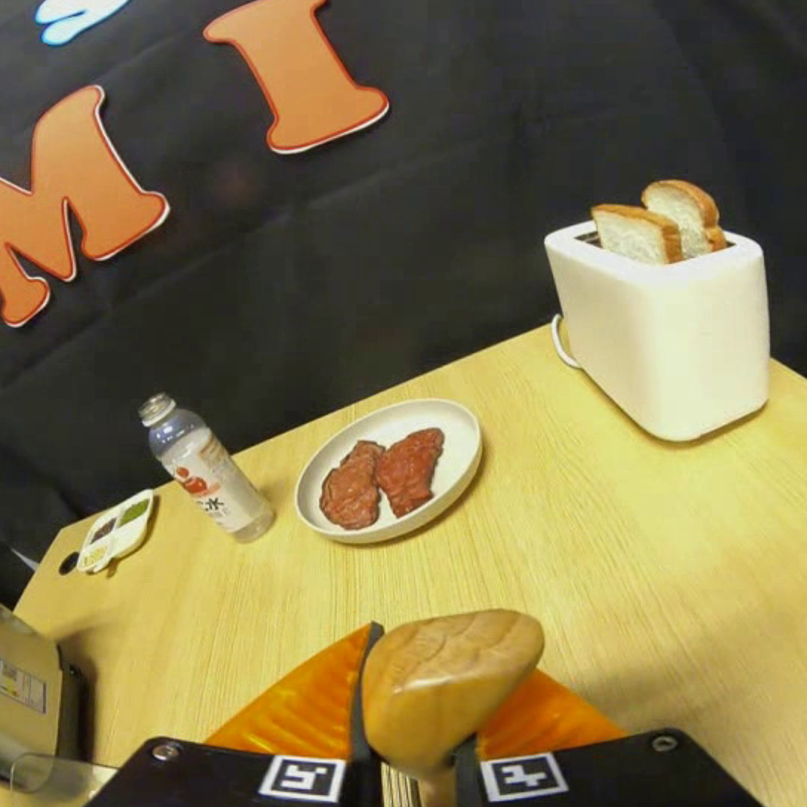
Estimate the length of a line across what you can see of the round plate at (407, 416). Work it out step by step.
Actual span ≈ 20.7 cm
Edges: (301, 516), (479, 427)
Apparent span = √((479 − 301)² + (516 − 427)²) = 199 px
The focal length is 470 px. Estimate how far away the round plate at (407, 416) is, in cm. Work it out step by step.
Distance from the camera = focal length × actual span / apparent span = 470 × 20.7 / 199 = 48.9 cm
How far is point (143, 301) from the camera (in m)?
0.593
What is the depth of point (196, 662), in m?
0.352
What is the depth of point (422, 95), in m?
0.462
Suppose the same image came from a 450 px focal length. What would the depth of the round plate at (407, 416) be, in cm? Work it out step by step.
Distance from the camera = focal length × actual span / apparent span = 450 × 20.7 / 199 = 46.8 cm
